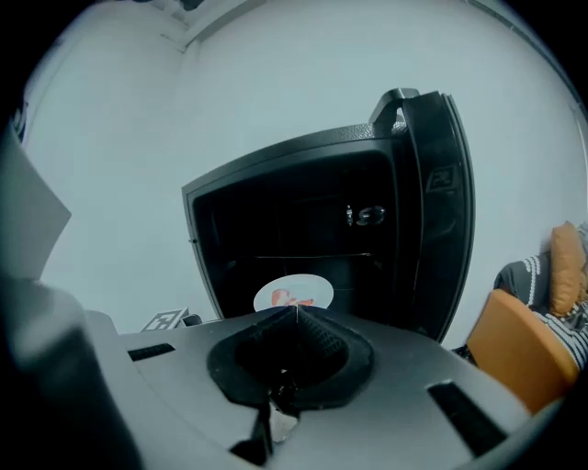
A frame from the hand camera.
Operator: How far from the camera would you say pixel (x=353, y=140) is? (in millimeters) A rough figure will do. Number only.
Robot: 128
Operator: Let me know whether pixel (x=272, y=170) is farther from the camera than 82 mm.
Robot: Yes
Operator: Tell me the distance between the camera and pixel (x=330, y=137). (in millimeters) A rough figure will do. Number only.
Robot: 134
